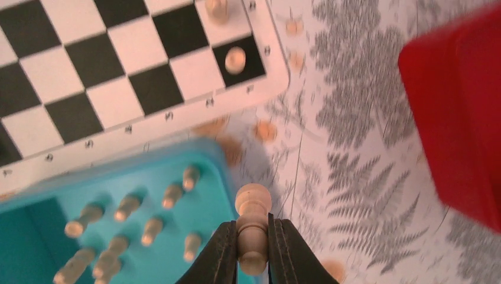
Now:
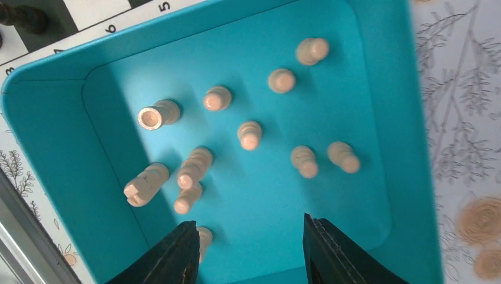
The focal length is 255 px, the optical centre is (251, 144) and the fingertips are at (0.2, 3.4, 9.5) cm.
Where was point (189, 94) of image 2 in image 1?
[109, 197]
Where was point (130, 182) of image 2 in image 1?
[59, 272]
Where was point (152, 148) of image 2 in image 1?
[80, 238]
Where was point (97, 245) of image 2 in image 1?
out of view
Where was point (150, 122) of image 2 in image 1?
[74, 231]
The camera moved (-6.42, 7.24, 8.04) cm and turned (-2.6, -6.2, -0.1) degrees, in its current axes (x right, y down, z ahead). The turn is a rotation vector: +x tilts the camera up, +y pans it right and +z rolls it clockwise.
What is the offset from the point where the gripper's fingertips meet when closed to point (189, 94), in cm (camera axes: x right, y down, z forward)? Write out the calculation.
Same point in image 1: (109, 197)
Lens distortion: small
Without the rotation = (109, 197) rotated by (2.6, 6.2, 0.1) degrees = (144, 182)
Shift in y = 182 - 94 = 88 px
Pixels from centre = 182 - 144 = 38 px
Depth = (focal length * move down - pixels from centre * move ahead) / shift = (255 * 7.24 - 38 * 8.04) / 88 = (1846.2 - 305.52) / 88 = 1540.68 / 88 = 17.5 cm
Right of the camera = (x - centre x) * depth / focal length = (189 - 251) * 17.5 / 255 = -4.3 cm
Down from the camera = (y - centre y) * depth / focal length = (94 - 144) * 17.5 / 255 = -3.4 cm
Offset = (right, down, depth) - fingertips = (-4.3, -3.4, 17.5) - (0.2, 3.4, 9.5) = (-4.5, -6.8, 8.0) cm
Would the fingertips close on that exact spot? no
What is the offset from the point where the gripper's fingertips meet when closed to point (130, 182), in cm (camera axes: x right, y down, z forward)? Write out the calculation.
Same point in image 1: (59, 272)
Lens distortion: small
Without the rotation = (59, 272) rotated by (2.6, 6.2, 0.1) degrees = (102, 249)
Shift in y = 249 - 182 = 67 px
Pixels from centre = 249 - 144 = 105 px
Depth = (focal length * move down - pixels from centre * move ahead) / shift = (255 * 7.24 - 105 * 8.04) / 67 = (1846.2 - 844.2) / 67 = 1002 / 67 = 15.0 cm
Right of the camera = (x - centre x) * depth / focal length = (130 - 251) * 15.0 / 255 = -7.1 cm
Down from the camera = (y - centre y) * depth / focal length = (182 - 144) * 15.0 / 255 = 2.2 cm
Offset = (right, down, depth) - fingertips = (-7.1, 2.2, 15.0) - (0.2, 3.4, 9.5) = (-7.3, -1.2, 5.5) cm
Would the fingertips close on that exact spot? no
